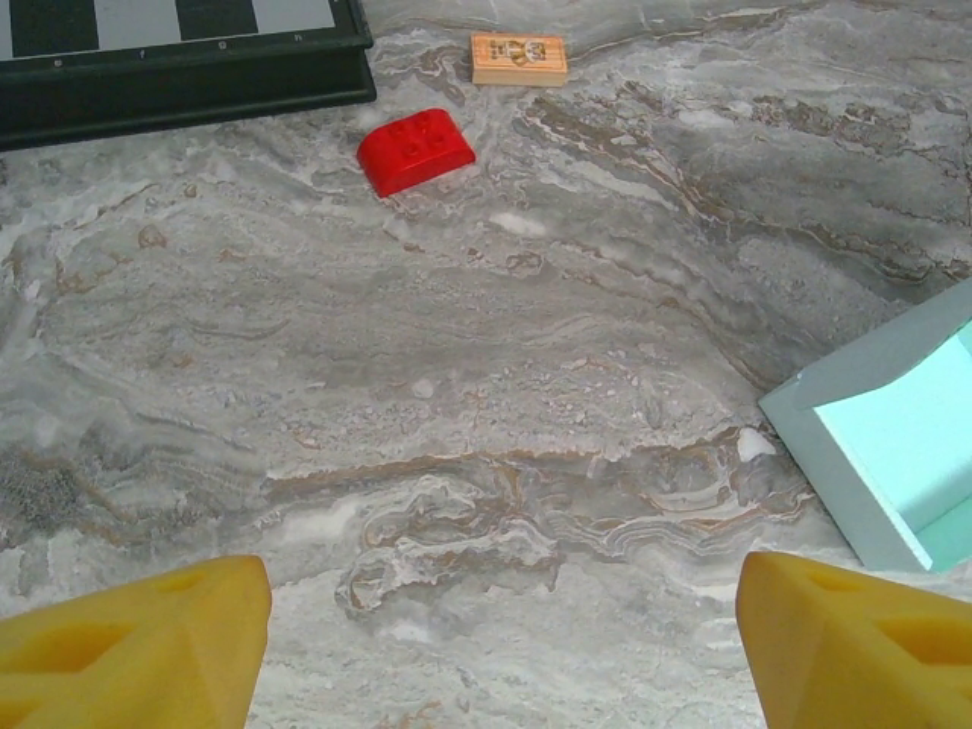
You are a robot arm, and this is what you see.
Could the gripper sweep through the whole left half of the photo and hit the part of the box at pixel (872, 421)?

No.

To push the box at pixel (872, 421) aside, should the gripper travel along the right or left part of the frame?

Right.

